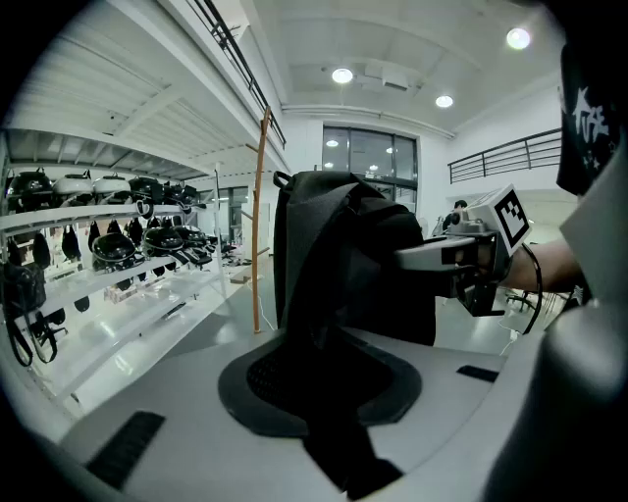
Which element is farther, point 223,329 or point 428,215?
point 428,215

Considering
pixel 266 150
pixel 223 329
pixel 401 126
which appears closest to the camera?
pixel 223 329

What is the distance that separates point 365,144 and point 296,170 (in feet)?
8.90

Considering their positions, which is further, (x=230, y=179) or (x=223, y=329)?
(x=230, y=179)

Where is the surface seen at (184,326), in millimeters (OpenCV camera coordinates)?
(-1538, 909, 1302)

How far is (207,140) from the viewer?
2.20 meters

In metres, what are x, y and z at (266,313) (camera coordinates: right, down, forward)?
(-0.549, 0.716, 1.568)

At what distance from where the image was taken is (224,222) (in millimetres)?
5299

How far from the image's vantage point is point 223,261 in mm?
4411

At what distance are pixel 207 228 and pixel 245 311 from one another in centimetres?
536.1

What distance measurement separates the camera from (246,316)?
5.009 ft

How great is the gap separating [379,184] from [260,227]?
443.1 cm

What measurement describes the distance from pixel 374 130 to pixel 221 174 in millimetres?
5716

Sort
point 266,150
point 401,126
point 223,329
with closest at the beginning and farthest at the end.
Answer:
point 223,329 < point 266,150 < point 401,126

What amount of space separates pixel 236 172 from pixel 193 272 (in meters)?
4.13

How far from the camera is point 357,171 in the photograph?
4.81m

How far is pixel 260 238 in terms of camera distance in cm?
469.7

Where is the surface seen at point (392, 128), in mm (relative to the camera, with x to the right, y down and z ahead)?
(2713, -4284, 3963)

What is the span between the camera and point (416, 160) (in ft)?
14.57

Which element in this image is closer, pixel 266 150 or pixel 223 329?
pixel 223 329

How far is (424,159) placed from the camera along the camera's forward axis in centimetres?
411.1

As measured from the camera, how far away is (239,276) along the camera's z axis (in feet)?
10.45

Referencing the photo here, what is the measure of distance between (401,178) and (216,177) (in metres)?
5.70
